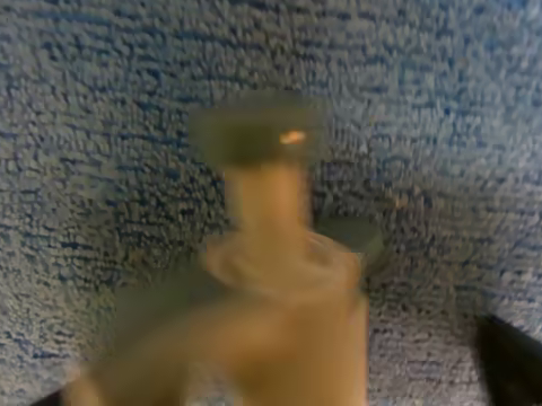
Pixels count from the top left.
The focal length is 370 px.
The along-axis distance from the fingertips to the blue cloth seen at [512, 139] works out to 0.007 meters.
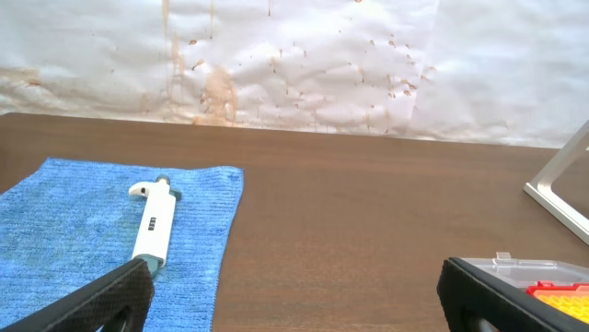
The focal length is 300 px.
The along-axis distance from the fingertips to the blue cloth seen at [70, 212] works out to 0.203 meters.
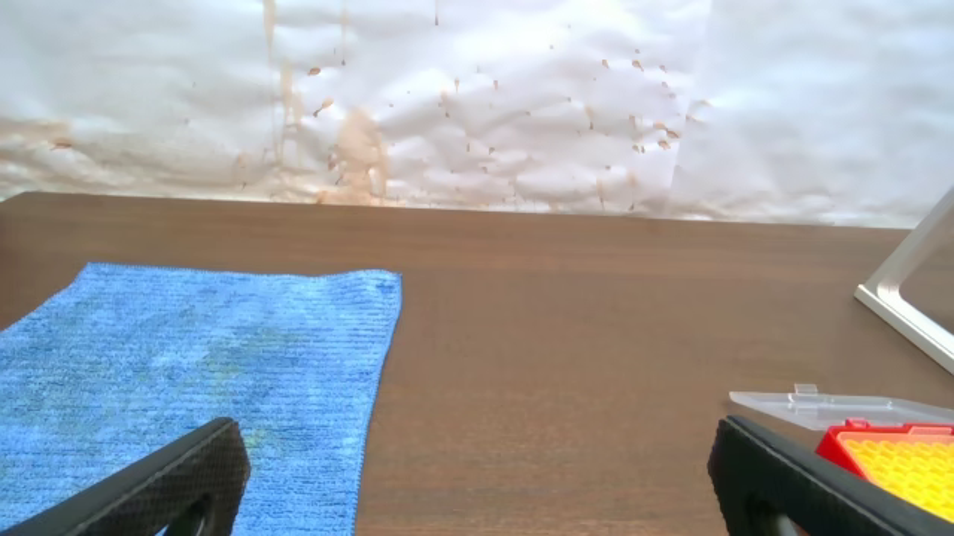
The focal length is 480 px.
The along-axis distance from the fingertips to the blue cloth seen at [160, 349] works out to 0.208 meters.
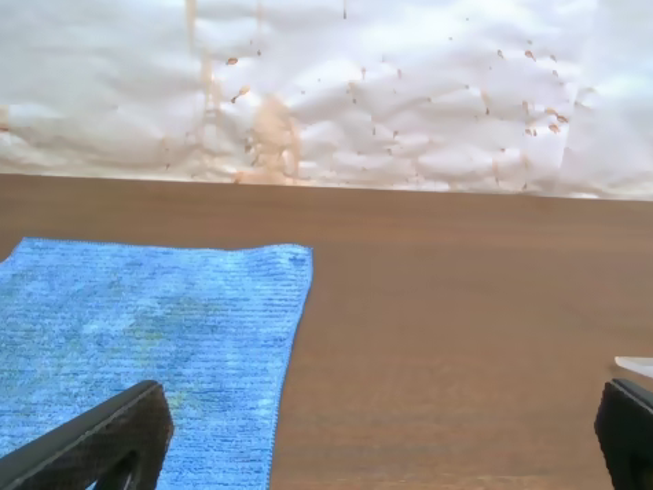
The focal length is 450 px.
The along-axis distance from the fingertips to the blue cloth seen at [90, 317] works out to 0.209 meters.
